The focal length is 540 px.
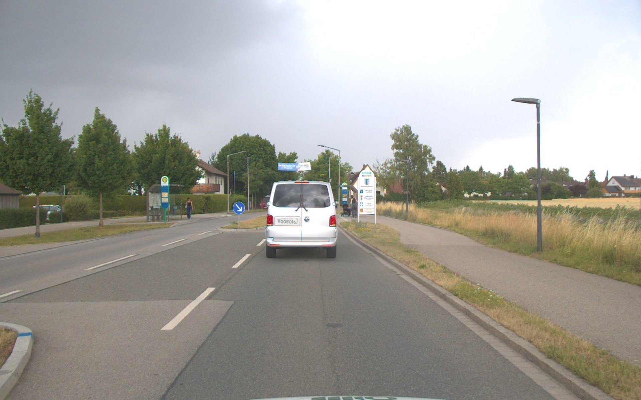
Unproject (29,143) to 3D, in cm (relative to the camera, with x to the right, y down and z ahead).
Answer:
(-1343, -233, 2445)

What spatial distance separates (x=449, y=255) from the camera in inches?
578

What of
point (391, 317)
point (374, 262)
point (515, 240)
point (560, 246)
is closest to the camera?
point (391, 317)

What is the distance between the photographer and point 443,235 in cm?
2240

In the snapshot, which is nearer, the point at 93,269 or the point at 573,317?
the point at 573,317

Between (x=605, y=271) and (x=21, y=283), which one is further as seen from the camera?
(x=605, y=271)

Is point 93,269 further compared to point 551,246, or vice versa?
point 551,246

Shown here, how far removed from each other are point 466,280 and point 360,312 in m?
3.46

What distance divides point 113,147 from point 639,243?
28677mm

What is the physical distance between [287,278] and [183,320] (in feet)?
12.3

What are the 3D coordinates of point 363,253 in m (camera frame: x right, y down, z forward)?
(1.08, 1.56, 15.56)

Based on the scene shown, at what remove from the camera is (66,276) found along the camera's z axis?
10.7 meters

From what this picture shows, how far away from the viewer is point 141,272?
11097mm

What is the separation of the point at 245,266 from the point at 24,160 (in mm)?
16397

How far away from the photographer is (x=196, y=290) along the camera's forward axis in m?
8.89

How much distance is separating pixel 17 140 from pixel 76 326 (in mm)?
21348

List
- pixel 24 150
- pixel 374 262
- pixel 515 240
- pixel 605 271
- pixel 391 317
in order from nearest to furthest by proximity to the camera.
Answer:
pixel 391 317 → pixel 605 271 → pixel 374 262 → pixel 515 240 → pixel 24 150

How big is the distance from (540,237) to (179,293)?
10.2 meters

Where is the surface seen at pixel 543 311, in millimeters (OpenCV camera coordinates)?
(2972, 1493, 7355)

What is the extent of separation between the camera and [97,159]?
103ft

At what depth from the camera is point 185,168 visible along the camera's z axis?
139ft

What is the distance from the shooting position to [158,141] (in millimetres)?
43630

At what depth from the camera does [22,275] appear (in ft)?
36.4
